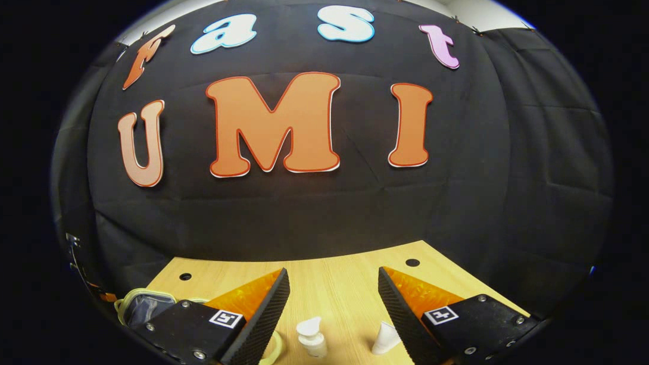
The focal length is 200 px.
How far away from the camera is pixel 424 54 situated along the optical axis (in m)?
0.468

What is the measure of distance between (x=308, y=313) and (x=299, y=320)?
0.117 ft

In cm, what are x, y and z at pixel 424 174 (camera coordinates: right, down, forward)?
(35.0, -3.5, 60.3)

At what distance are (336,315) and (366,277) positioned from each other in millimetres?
200

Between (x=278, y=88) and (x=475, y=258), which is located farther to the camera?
(x=475, y=258)

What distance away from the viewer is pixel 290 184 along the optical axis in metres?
0.529

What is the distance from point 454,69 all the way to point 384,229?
0.794 metres

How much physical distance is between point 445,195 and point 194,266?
3.454ft

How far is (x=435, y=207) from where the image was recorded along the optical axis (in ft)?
2.184

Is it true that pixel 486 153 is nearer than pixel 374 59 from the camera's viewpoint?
No

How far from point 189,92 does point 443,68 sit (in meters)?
0.866

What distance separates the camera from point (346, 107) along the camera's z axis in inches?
19.07

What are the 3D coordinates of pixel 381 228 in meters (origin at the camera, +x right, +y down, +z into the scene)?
(0.204, 0.189, 0.647)

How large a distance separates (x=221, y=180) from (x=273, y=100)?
0.287 meters

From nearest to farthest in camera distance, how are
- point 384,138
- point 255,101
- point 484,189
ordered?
point 255,101 < point 384,138 < point 484,189

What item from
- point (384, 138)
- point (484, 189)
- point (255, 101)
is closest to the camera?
point (255, 101)

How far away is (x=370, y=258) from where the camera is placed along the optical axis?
2.158 ft

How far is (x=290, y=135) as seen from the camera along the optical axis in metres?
0.476

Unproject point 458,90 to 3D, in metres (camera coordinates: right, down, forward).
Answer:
(0.529, -0.422, 0.534)

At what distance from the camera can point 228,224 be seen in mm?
546

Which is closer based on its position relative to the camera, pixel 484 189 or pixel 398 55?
pixel 398 55

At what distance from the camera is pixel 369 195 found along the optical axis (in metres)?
0.587

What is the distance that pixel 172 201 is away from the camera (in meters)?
0.481
